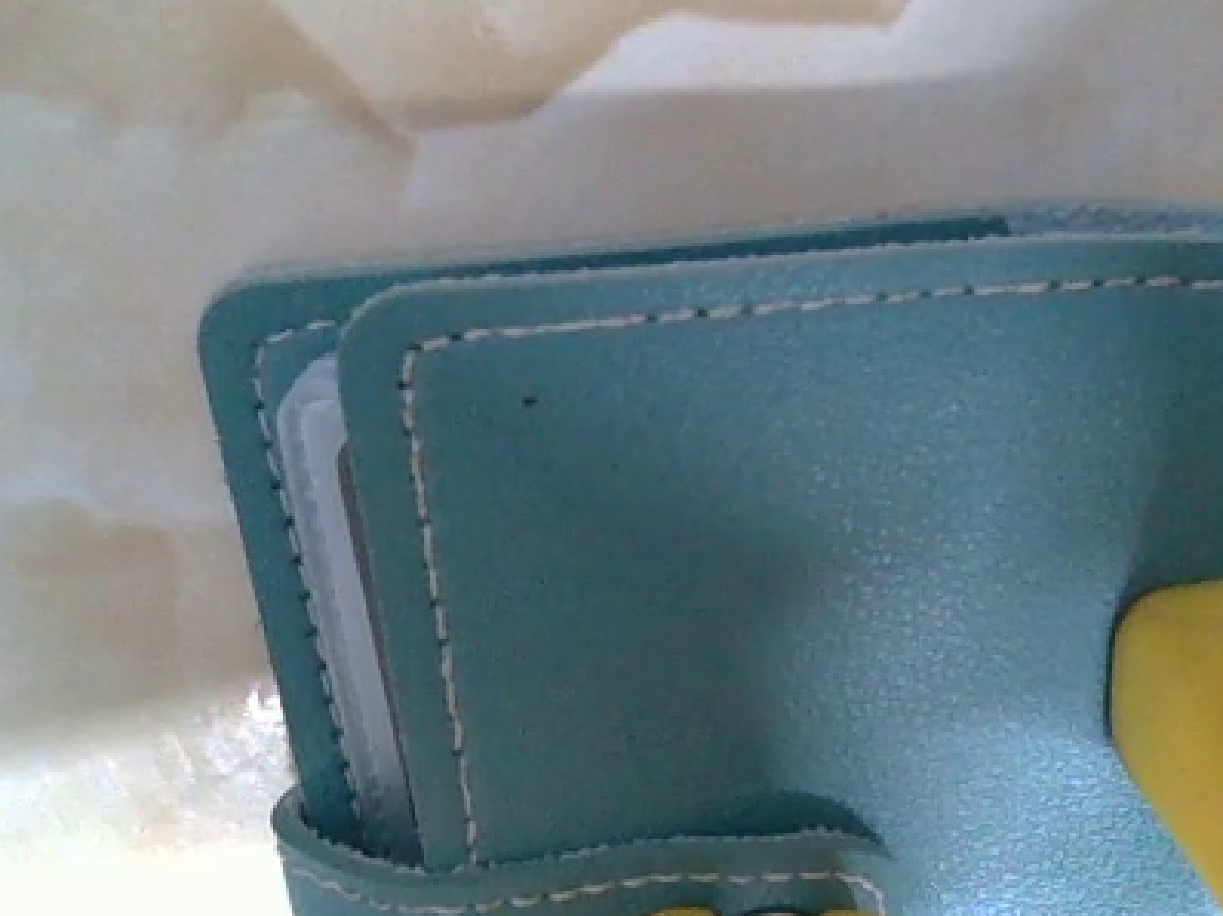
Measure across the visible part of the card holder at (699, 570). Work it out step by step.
Actual span ≈ 5.0 cm
Edge pixels: (786, 906), (803, 230)
Apparent span = √((803 - 786)² + (906 - 230)²) = 676 px
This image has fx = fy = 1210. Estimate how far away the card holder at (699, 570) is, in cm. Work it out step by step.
Distance = focal length × actual span / apparent span = 1210 × 5.0 / 676 = 8.9 cm
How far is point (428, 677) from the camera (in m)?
0.081
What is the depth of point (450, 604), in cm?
7.9
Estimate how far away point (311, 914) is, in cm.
9.3
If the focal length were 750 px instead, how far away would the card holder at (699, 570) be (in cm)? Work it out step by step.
Distance = focal length × actual span / apparent span = 750 × 5.0 / 676 = 5.5 cm
